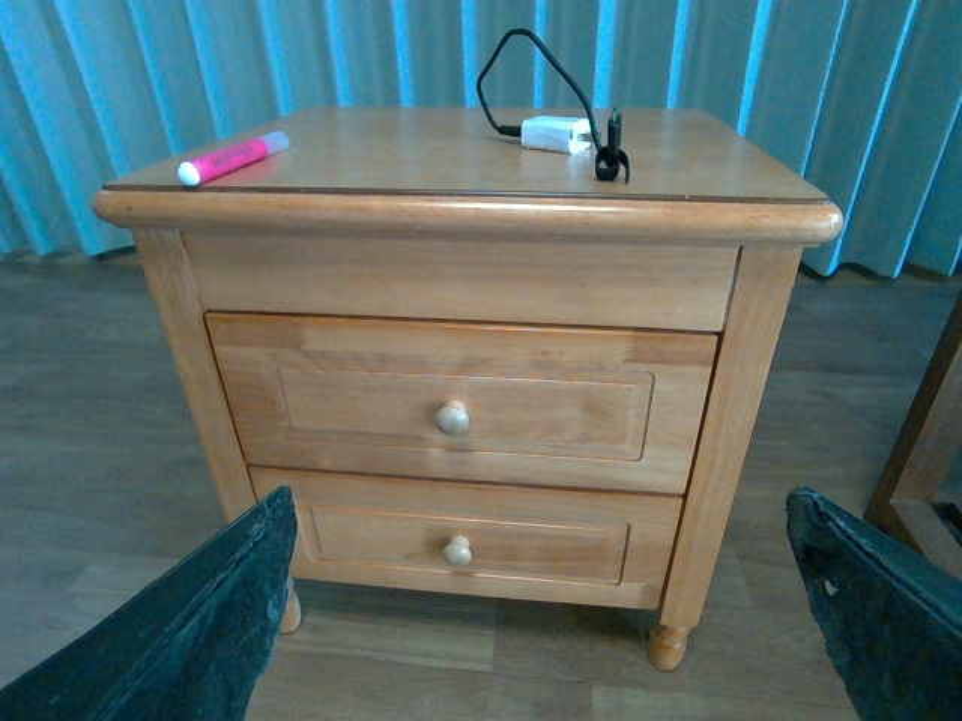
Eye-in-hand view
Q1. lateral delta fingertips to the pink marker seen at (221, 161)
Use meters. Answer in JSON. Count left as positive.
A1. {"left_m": 0.191}

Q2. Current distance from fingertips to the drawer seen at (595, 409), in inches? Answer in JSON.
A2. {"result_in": 13.9}

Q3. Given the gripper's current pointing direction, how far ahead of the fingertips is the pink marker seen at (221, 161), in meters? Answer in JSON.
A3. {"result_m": 0.356}

